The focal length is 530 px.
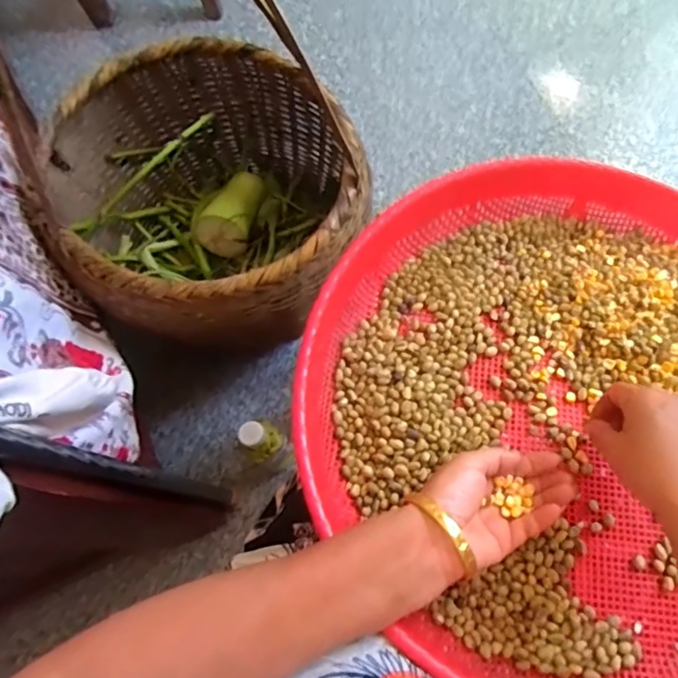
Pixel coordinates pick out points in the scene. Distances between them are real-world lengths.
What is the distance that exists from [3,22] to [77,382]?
108.0 cm

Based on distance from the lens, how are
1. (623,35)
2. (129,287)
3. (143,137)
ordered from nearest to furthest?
(129,287) < (143,137) < (623,35)

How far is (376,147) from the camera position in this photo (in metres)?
1.026

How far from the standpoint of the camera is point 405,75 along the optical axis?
43.15 inches

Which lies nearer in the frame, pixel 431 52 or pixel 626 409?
pixel 626 409

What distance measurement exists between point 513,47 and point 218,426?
939 mm

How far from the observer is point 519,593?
0.374m

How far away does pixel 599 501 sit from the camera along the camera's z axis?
1.330 feet

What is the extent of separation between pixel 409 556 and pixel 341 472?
0.385ft

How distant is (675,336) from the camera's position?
45.2 cm

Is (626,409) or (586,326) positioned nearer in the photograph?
(626,409)

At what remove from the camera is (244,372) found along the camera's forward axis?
90.9 cm

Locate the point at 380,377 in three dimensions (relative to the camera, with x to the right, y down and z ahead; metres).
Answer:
(0.037, 0.034, 0.451)

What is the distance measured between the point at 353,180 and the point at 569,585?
0.478 meters

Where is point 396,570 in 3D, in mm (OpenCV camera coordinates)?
(35, 139, 311)

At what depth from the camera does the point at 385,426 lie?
43.3 centimetres

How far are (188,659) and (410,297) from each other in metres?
0.329

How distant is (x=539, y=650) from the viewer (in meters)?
0.357

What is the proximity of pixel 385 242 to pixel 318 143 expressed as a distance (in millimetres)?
438

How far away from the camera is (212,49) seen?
74.4 cm

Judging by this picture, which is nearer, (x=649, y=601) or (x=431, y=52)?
(x=649, y=601)

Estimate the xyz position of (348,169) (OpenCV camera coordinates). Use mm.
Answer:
(15, -194, 632)

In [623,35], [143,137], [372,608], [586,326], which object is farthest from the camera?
[623,35]
